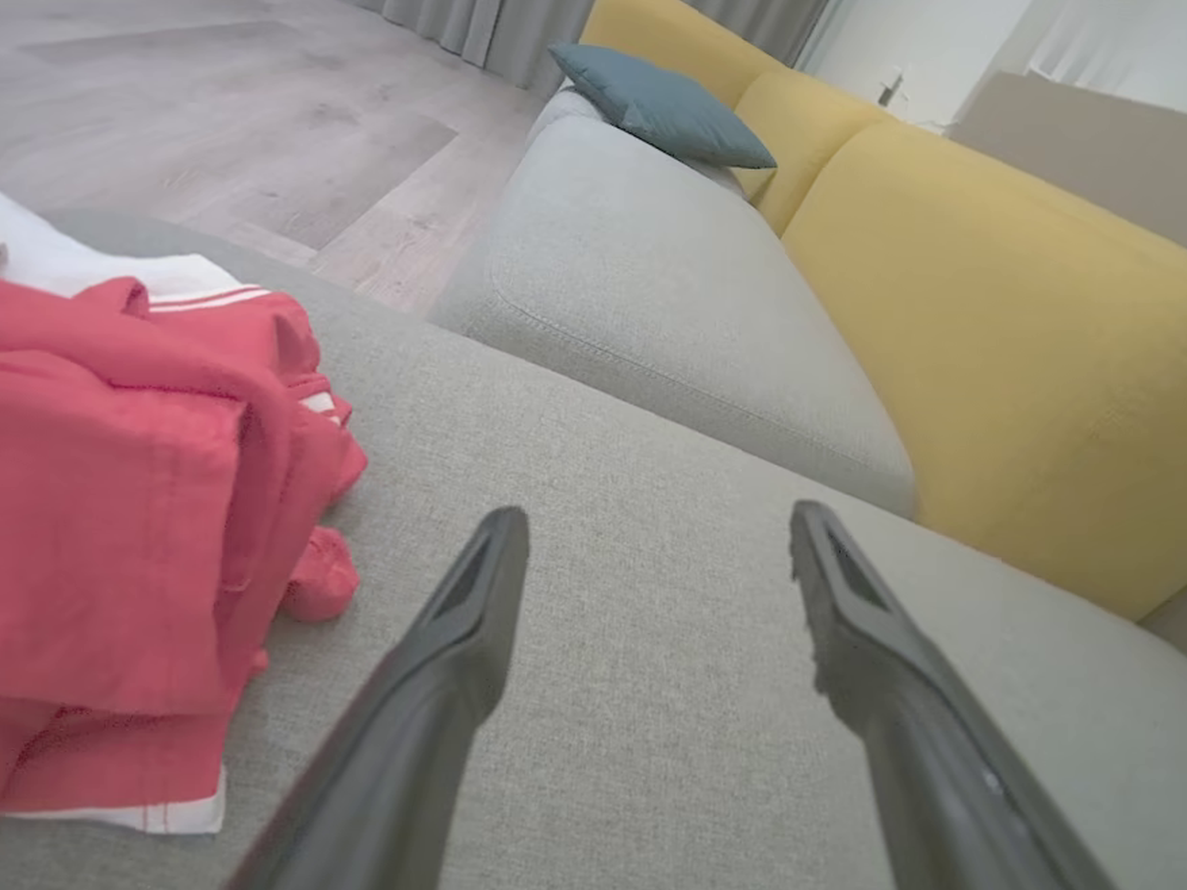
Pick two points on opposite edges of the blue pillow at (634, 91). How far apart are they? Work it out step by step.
Real size ≈ 65.4 cm
Endpoints: (550, 46), (774, 167)
Size in the image = √((774 − 550)² + (167 − 46)²) = 255 px
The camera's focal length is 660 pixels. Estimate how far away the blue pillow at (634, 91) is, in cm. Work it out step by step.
Distance from the camera = focal length × real size ÷ size in the image = 660 × 65.4 ÷ 255 = 169.3 cm
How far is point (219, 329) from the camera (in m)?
0.230
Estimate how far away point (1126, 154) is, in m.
1.132
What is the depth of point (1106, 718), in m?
0.431
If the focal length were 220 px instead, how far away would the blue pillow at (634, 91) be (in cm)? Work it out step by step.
Distance from the camera = focal length × real size ÷ size in the image = 220 × 65.4 ÷ 255 = 56.4 cm
